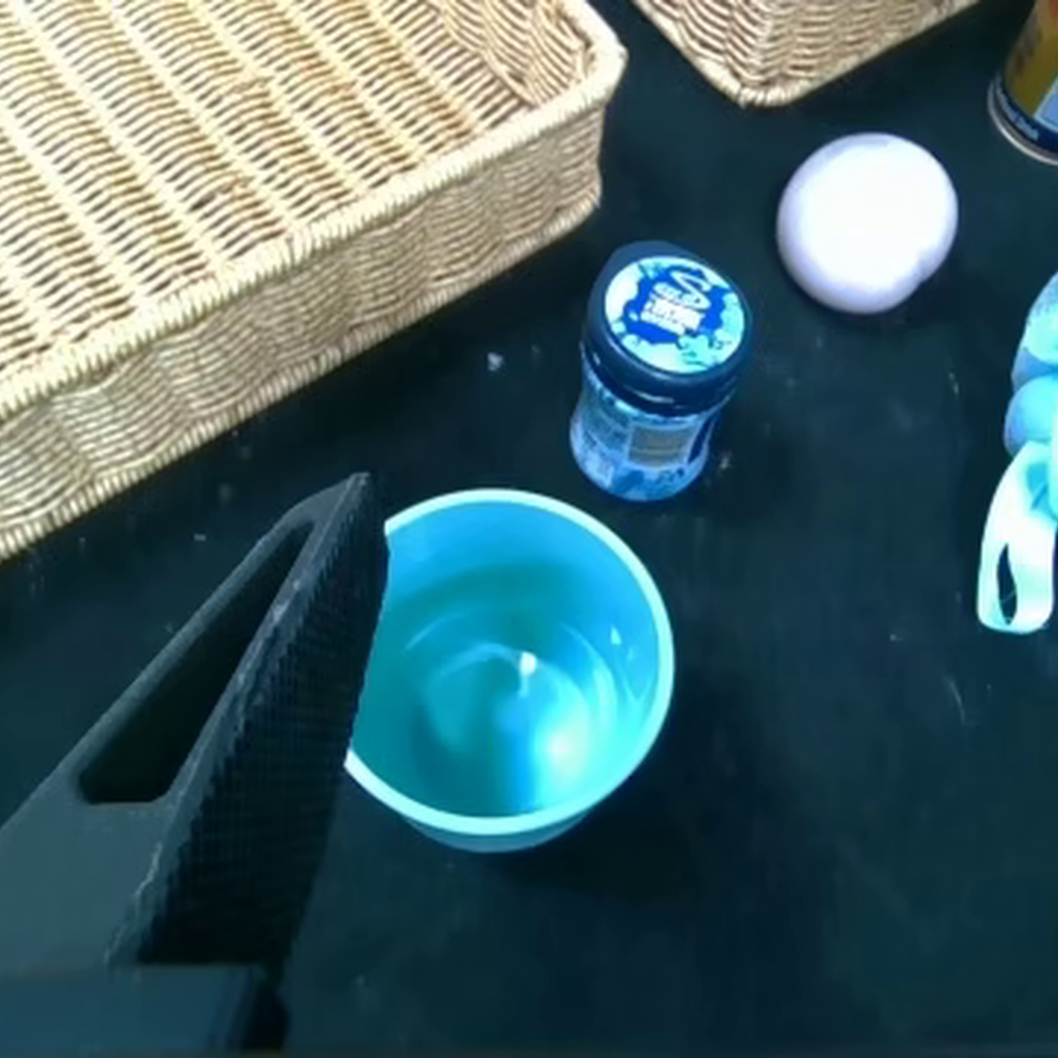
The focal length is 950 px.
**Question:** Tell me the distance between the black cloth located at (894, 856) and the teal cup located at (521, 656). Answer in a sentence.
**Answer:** Taking depth into account, the black cloth located at (894, 856) and the teal cup located at (521, 656) are 13.2 cm apart.

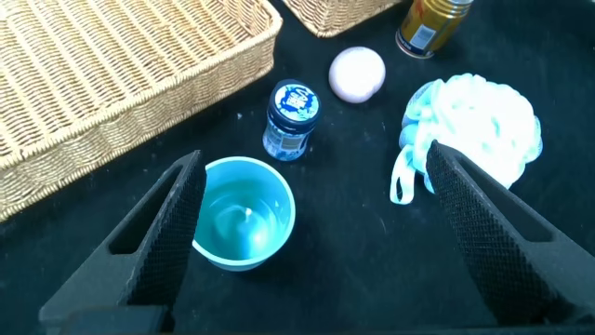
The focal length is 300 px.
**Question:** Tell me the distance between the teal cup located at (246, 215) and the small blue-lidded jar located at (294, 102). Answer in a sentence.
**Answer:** Taking depth into account, the teal cup located at (246, 215) and the small blue-lidded jar located at (294, 102) are 11.8 cm apart.

